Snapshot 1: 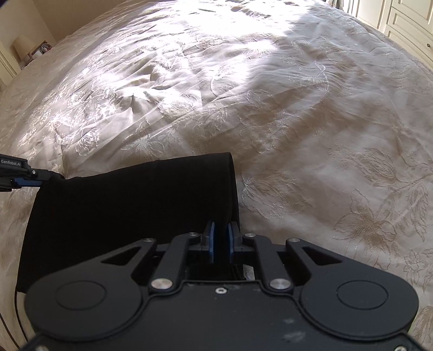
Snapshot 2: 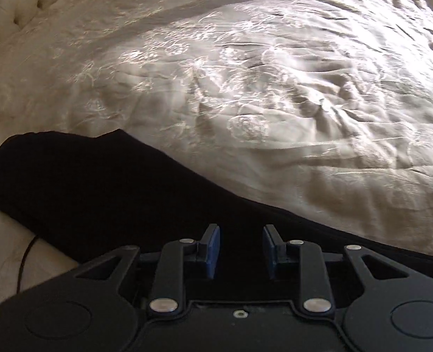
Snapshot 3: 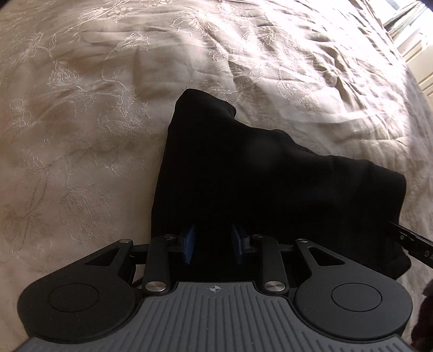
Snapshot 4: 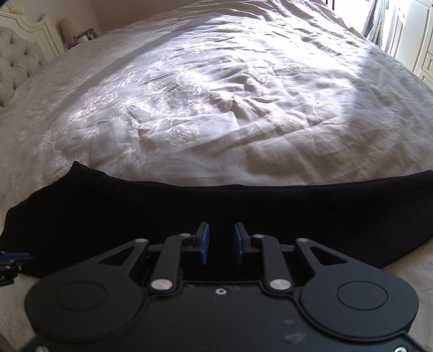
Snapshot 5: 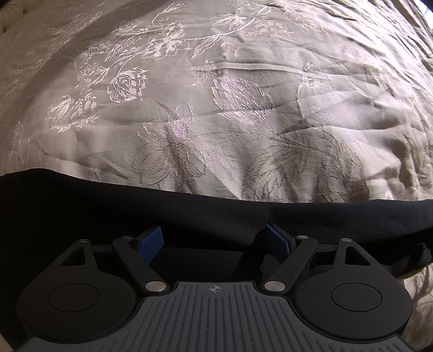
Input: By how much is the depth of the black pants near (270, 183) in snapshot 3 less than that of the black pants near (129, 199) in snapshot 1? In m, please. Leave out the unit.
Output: 0.022
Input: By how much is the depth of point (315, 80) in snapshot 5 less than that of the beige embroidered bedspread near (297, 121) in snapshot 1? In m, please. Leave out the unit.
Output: 0.042
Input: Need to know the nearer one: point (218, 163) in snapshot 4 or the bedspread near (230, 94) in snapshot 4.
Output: point (218, 163) in snapshot 4
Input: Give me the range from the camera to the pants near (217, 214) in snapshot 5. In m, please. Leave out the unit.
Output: 0.133
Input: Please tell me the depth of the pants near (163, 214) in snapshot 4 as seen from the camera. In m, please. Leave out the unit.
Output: 0.221
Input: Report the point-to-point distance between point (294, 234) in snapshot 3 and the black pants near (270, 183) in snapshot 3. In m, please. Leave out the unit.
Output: 0.044
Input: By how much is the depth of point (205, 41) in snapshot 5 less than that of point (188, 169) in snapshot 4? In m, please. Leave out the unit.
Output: 0.063
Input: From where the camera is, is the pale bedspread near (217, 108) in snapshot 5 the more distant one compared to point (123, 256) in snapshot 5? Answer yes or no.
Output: Yes
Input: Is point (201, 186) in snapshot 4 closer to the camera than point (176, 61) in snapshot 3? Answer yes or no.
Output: No
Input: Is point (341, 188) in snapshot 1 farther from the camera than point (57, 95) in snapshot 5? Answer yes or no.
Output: No
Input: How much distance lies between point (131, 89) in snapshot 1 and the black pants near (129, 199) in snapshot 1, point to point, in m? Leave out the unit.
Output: 0.243
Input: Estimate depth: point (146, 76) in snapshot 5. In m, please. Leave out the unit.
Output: 0.186
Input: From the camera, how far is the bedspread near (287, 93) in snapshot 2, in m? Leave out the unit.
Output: 0.356
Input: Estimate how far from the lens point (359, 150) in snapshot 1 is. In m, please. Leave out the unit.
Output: 0.187
